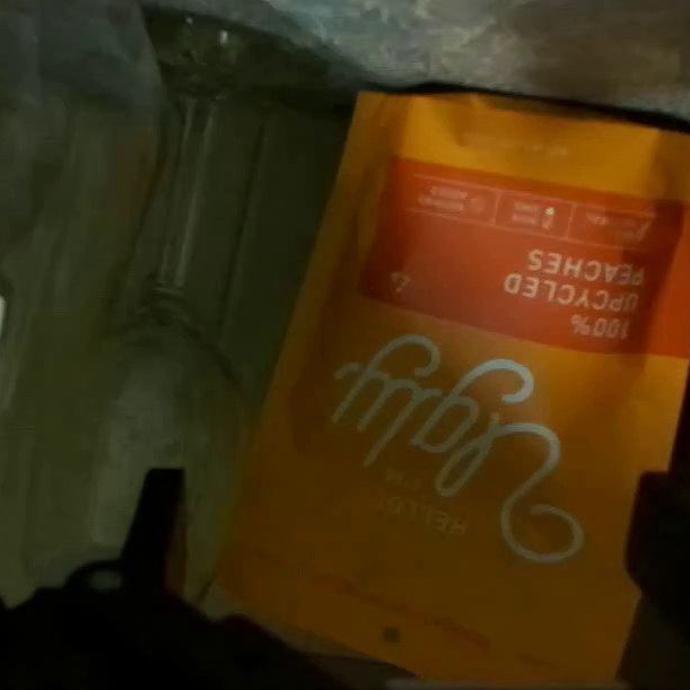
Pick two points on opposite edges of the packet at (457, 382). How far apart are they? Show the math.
Physical size ≈ 12.5 cm
Opposite edges: (285, 341), (676, 435)
Size in the image = √((676 − 285)² + (435 − 341)²) = 402 px
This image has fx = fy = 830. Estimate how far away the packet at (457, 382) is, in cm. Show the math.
Depth = focal length × physical size / size in the image = 830 × 12.5 / 402 = 25.8 cm
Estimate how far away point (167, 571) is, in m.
0.127
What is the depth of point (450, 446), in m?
0.262
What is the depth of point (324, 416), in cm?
28.2
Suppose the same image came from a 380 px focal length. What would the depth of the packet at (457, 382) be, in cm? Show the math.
Depth = focal length × physical size / size in the image = 380 × 12.5 / 402 = 11.8 cm
